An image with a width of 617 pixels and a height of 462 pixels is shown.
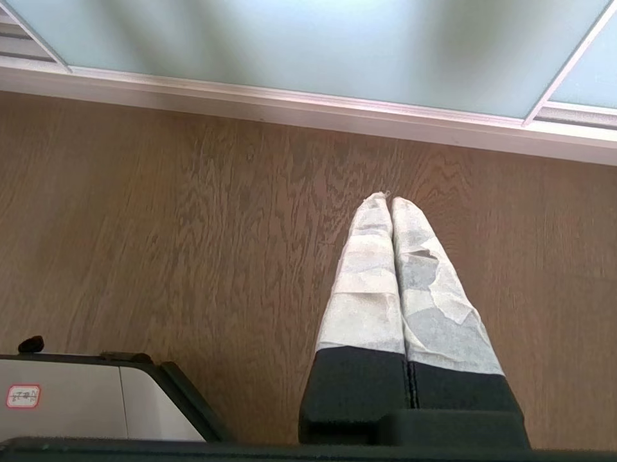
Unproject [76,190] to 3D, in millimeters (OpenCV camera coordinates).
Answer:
(-426, -74, 809)

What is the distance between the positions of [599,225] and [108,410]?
79.7 centimetres

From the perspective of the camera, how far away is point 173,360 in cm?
70.9

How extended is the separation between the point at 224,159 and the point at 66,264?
1.089ft

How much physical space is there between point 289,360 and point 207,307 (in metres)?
0.17

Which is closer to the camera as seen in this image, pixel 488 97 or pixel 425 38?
pixel 425 38

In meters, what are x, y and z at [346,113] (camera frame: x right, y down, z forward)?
(0.069, -0.211, 0.744)

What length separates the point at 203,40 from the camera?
0.64 m

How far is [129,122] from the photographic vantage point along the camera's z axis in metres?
0.84

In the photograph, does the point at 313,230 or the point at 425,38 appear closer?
the point at 425,38

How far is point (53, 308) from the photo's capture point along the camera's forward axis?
29.54 inches

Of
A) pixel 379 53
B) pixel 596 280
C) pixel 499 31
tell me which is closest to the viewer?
pixel 499 31

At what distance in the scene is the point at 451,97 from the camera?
0.65 m

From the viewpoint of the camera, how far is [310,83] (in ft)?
2.27

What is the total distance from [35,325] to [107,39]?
0.49 metres

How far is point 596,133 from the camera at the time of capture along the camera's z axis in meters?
0.66

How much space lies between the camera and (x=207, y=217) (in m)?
0.77

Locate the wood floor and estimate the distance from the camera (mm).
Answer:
(128,224), 781 mm
